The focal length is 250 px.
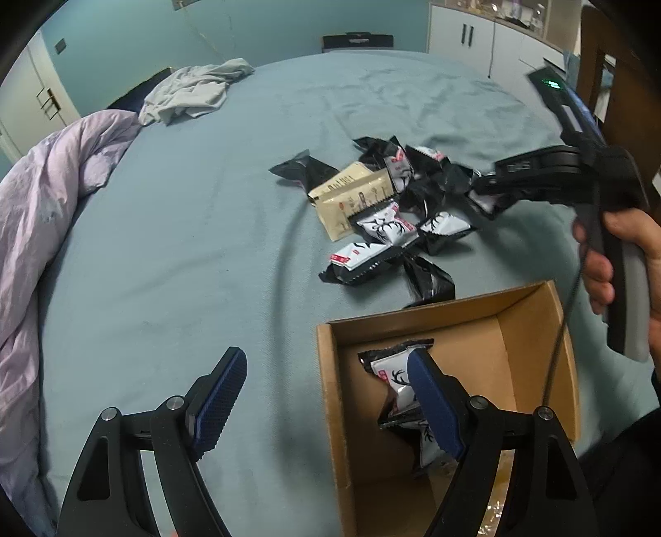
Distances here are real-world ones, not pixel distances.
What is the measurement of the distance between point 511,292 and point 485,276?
8.8cm

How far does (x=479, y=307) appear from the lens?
0.16 meters

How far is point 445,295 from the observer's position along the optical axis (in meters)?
0.20

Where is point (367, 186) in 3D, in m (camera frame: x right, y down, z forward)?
(0.037, -0.091, 0.231)

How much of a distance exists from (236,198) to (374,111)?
0.28 m

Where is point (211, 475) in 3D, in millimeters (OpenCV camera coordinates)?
(-103, 170, 159)

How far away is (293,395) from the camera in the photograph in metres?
0.19

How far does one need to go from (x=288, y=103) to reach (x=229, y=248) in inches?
13.11

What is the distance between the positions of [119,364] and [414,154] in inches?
16.54

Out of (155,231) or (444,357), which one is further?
(155,231)

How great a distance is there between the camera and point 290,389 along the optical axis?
19.2cm

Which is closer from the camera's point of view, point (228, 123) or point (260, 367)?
point (260, 367)

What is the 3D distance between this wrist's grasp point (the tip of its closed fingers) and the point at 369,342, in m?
0.08

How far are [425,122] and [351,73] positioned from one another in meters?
0.28

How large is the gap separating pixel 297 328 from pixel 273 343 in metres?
0.03

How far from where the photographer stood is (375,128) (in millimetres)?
331

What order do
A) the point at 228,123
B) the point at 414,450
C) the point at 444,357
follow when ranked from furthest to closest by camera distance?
the point at 228,123 > the point at 444,357 > the point at 414,450

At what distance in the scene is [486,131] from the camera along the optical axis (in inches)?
12.89

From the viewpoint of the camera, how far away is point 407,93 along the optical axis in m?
0.39

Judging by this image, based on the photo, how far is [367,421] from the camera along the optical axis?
7.02 inches

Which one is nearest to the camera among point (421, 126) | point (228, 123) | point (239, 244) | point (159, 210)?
point (239, 244)

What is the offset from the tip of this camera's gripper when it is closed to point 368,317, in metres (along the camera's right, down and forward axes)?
(0.022, -0.016, 0.008)

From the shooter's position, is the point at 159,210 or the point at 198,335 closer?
the point at 198,335

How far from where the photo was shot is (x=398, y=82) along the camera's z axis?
0.42 meters

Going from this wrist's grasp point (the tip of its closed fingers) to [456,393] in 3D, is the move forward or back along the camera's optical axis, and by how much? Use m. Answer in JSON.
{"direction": "back", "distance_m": 0.054}

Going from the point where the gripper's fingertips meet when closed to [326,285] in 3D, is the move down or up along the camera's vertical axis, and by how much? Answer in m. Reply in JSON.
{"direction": "up", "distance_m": 0.032}

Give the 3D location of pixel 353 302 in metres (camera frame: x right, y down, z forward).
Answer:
(0.022, 0.018, 0.222)
